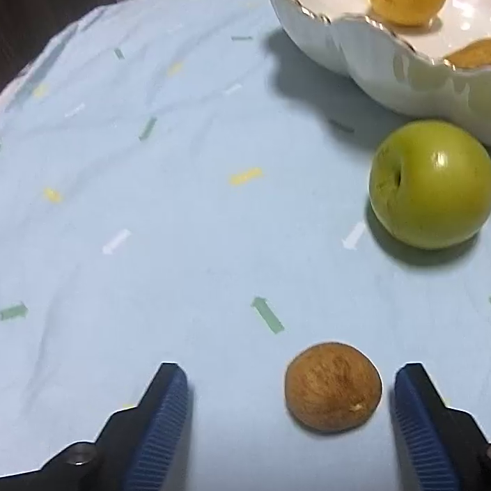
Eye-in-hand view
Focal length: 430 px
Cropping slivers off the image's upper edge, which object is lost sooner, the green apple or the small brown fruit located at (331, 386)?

the green apple

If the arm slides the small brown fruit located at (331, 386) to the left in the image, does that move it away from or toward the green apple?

away from

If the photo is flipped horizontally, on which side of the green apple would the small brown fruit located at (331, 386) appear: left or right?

right

